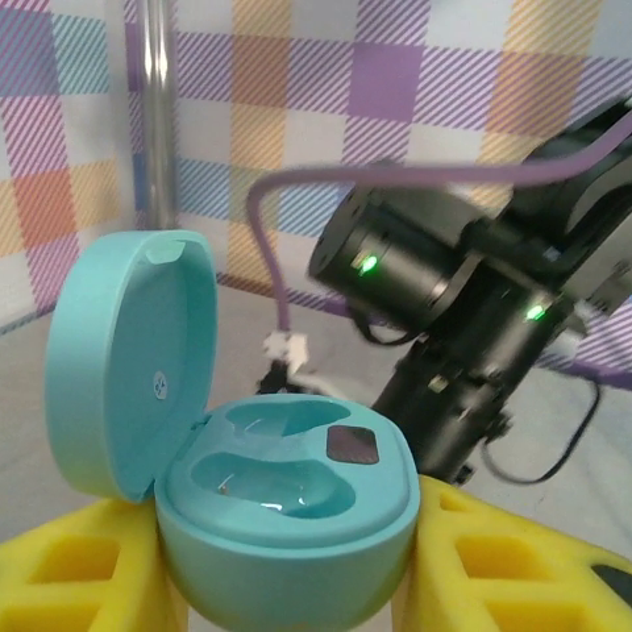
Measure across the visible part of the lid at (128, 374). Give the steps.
Real size ≈ 3.5 cm
Endpoints: (123, 497), (136, 232)
Apparent size = √((136 - 123)² + (497 - 232)²) = 265 px
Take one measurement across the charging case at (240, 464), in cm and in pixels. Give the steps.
Real size ≈ 5.8 cm
Endpoints: (62, 289), (384, 604)
Apparent size = √((384 - 62)² + (604 - 289)²) = 450 px
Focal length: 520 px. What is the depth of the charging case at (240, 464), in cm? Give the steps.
Depth = focal length × real size / apparent size = 520 × 5.8 / 450 = 6.7 cm
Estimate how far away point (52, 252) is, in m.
0.68
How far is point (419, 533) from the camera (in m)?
0.07
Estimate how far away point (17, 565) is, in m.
0.06
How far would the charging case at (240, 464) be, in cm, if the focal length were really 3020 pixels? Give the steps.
Depth = focal length × real size / apparent size = 3020 × 5.8 / 450 = 38.9 cm
